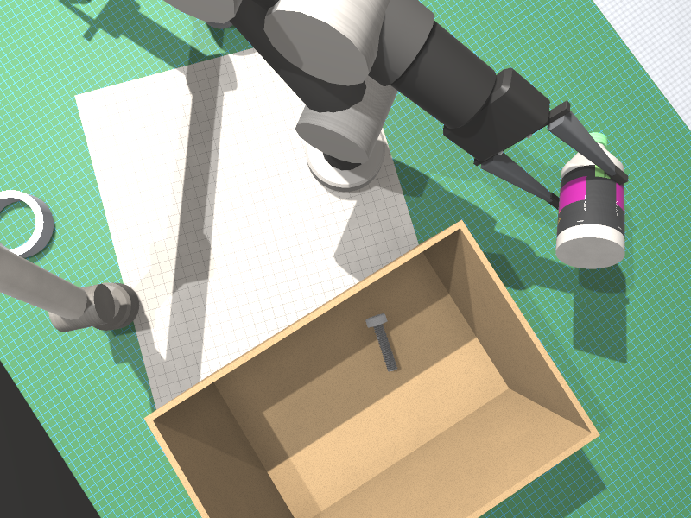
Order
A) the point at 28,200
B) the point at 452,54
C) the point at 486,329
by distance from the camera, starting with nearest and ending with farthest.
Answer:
1. the point at 452,54
2. the point at 486,329
3. the point at 28,200

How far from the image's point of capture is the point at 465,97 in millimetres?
385

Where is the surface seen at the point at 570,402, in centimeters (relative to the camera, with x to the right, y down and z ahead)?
(23.2, 14.8, 46.4)

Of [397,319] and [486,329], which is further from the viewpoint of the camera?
[397,319]

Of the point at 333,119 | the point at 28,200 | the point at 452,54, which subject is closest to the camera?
the point at 452,54

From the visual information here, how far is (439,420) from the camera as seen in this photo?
66.7 cm

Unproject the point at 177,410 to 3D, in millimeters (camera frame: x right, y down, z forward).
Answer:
(-190, 171, 507)

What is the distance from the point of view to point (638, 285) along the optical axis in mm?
695

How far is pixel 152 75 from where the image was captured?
2.295 ft

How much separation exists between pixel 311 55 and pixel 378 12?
6.5cm

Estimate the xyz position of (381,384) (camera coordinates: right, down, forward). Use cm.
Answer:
(5.3, 18.7, 66.9)

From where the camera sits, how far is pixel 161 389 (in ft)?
2.176

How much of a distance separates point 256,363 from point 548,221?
0.497 m

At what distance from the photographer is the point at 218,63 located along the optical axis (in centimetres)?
70.4

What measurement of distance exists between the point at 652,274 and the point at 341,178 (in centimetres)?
50.4

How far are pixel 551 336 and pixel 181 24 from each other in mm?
752

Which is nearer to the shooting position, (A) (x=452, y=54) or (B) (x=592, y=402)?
(A) (x=452, y=54)

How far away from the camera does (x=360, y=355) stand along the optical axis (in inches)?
26.44

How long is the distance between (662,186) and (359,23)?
2.044 feet

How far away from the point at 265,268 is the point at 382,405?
268mm

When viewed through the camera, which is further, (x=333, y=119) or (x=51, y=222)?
(x=51, y=222)

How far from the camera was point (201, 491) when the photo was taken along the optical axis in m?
0.456

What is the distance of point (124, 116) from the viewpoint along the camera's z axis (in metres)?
0.693
